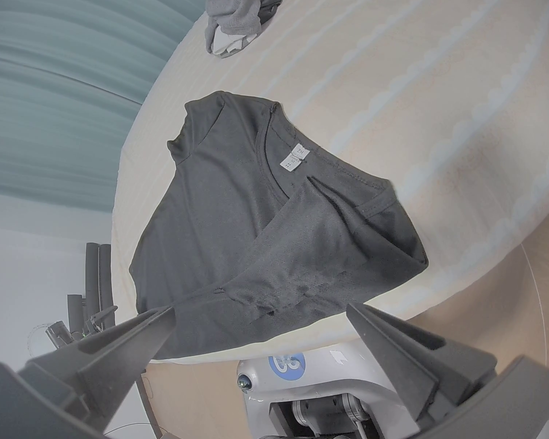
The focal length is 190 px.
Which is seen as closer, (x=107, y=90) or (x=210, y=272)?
(x=210, y=272)

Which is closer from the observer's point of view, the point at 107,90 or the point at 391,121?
the point at 391,121

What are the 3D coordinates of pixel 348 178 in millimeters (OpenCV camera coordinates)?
(68, -37, 166)

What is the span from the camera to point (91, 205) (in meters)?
1.805

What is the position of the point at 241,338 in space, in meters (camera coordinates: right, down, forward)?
(-0.038, 0.146, 0.208)

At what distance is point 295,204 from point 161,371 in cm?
198.2

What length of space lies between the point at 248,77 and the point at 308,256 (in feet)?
1.019

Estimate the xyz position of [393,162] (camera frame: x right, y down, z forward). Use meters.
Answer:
(0.103, -0.048, 0.145)

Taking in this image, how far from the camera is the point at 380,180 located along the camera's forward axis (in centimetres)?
14.7

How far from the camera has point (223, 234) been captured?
254 millimetres

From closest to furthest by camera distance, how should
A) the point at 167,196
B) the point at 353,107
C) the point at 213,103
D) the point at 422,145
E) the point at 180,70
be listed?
the point at 422,145, the point at 353,107, the point at 213,103, the point at 167,196, the point at 180,70

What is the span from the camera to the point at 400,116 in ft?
0.465

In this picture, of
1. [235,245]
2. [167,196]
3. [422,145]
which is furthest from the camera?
[167,196]

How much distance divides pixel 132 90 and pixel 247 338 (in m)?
1.780

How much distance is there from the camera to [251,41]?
0.295 m

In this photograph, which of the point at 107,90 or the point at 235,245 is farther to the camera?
the point at 107,90

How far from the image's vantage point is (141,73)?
3.197 ft

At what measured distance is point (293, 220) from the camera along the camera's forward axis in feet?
0.616

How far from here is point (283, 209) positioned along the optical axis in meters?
0.199

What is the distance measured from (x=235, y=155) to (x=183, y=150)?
0.611ft

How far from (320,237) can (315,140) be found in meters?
0.105

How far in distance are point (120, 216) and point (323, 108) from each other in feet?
3.318

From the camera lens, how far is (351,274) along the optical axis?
0.148 metres
